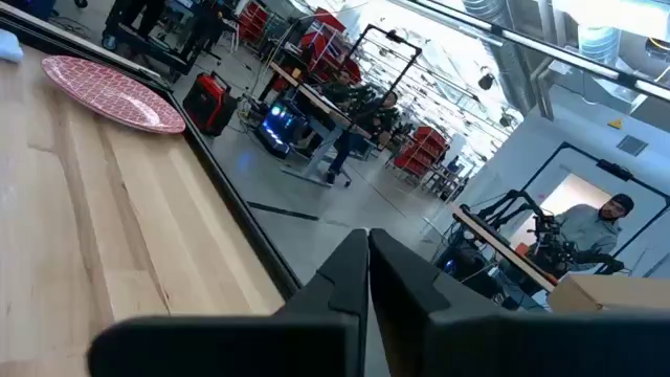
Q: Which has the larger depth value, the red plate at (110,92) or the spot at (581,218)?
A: The spot at (581,218).
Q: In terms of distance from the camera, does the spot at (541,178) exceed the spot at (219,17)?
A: Yes.
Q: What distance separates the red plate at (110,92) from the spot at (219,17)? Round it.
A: Roughly 270 centimeters.
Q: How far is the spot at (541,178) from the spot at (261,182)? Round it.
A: Roughly 274 centimeters.
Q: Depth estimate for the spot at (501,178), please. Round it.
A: Roughly 344 centimeters.
